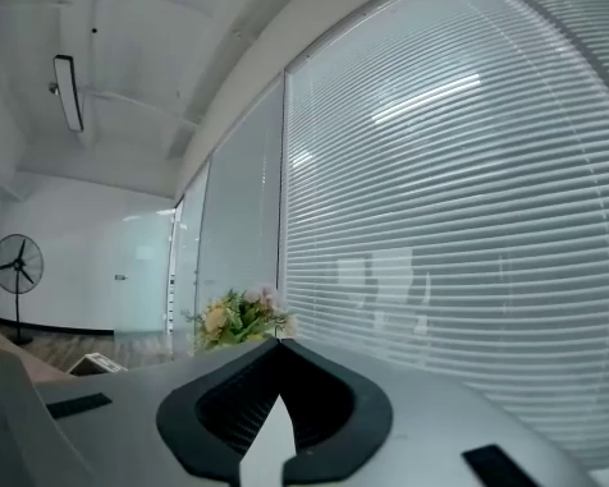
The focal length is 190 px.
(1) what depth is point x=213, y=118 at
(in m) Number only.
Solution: 1.70
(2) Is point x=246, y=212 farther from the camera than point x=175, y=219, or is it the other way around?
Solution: point x=175, y=219
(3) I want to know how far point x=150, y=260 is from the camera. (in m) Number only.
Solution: 2.25
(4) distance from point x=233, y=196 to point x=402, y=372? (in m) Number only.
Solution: 1.13
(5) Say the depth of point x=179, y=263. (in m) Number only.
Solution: 1.97
